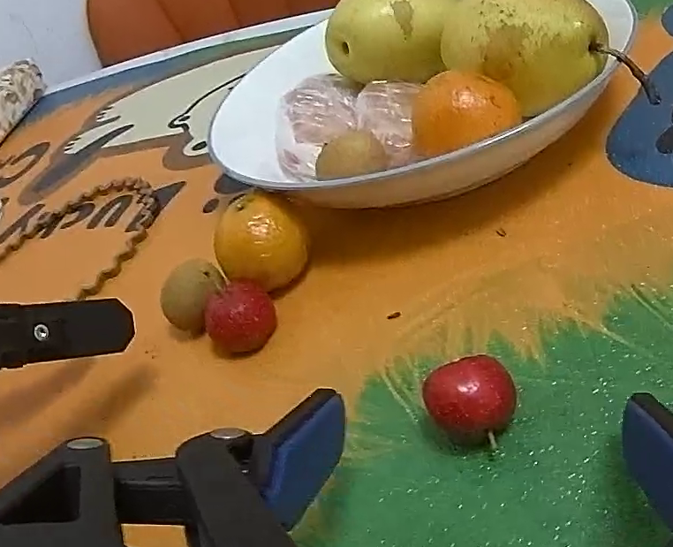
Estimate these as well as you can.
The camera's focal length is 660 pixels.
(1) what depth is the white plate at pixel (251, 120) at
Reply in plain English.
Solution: Around 32.8 cm.
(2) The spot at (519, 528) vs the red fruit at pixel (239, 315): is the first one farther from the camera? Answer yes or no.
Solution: no
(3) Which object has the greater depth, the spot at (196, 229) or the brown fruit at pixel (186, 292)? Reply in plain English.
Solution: The spot at (196, 229) is deeper.
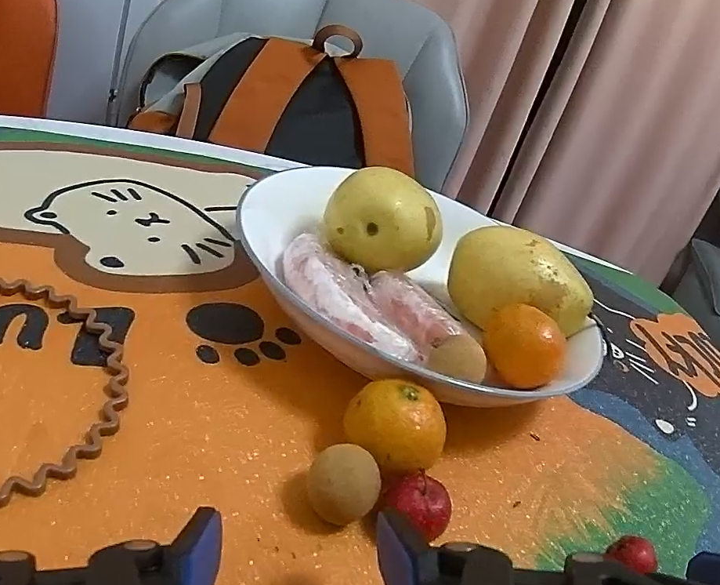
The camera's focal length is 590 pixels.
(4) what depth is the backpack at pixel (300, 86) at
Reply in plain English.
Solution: Around 70.9 cm.
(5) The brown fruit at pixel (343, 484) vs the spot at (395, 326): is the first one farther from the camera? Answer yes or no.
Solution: no
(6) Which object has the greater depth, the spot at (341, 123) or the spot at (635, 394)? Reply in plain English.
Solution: The spot at (341, 123) is deeper.
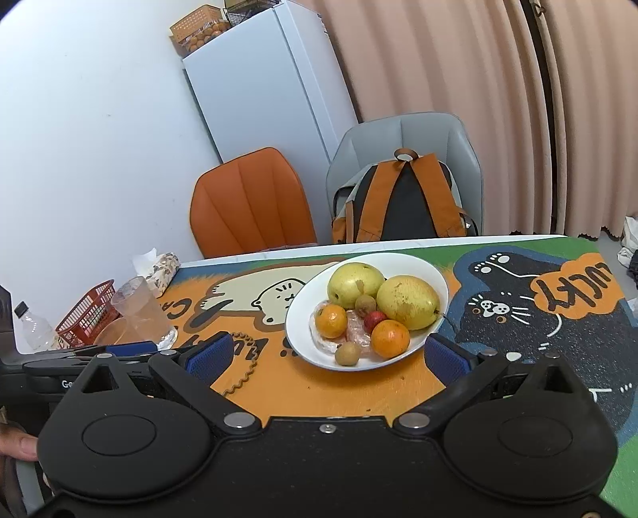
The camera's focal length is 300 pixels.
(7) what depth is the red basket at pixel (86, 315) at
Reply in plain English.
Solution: Around 54.0 cm.
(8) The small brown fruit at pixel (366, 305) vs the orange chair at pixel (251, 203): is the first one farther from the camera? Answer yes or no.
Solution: no
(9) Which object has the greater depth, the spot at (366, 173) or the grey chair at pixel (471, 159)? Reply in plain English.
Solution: The spot at (366, 173) is deeper.
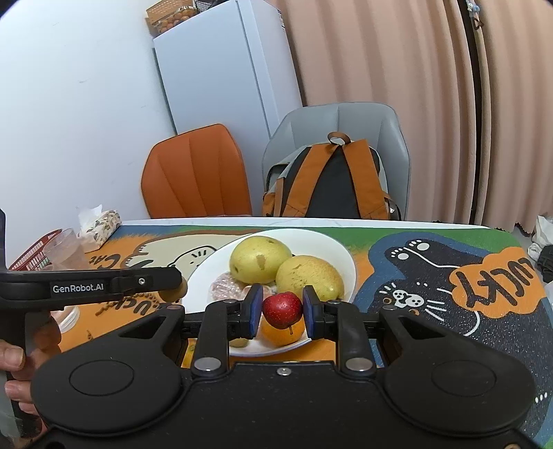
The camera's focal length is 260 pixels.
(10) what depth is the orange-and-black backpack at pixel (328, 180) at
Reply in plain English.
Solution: Around 67.0 cm.
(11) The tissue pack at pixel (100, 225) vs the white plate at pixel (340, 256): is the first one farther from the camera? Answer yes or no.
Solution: yes
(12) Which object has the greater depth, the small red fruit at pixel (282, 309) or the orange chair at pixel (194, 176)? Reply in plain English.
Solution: The orange chair is deeper.
